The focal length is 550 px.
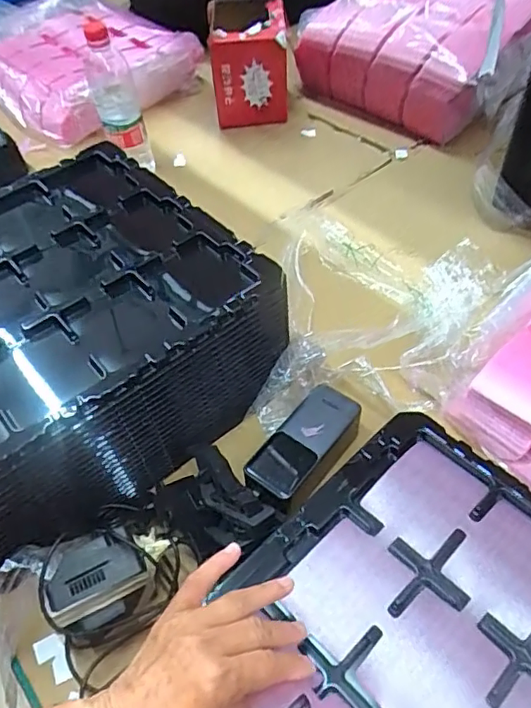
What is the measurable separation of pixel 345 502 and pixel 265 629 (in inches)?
5.81

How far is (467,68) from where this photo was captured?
0.807m

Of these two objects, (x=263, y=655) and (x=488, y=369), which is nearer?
(x=263, y=655)

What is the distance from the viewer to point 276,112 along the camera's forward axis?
3.023 feet

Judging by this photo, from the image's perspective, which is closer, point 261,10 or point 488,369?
point 488,369

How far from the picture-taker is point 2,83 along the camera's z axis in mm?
1038

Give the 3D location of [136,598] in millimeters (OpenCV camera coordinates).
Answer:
(-106, 202, 445)

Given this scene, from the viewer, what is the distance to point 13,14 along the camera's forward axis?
1.040m

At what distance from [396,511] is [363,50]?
28.28 inches

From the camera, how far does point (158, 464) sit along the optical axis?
53.0 cm

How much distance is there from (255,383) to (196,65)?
2.341ft

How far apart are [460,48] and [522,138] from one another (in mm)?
221

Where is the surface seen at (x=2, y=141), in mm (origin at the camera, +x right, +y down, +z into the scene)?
(-433, -350, 910)

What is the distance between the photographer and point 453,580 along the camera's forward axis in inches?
16.41

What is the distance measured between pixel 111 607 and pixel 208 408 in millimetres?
196

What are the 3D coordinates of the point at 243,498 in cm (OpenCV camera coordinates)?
(-1.9, 12.7, 47.6)

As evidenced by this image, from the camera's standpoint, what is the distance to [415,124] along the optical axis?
87.5cm

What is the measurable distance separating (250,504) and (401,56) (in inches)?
27.78

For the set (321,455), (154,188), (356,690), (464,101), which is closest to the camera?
(356,690)

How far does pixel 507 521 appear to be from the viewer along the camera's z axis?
0.438 metres

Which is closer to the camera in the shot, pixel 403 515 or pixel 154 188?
pixel 403 515

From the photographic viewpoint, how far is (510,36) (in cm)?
81.4

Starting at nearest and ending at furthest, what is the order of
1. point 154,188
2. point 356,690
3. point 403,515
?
point 356,690, point 403,515, point 154,188
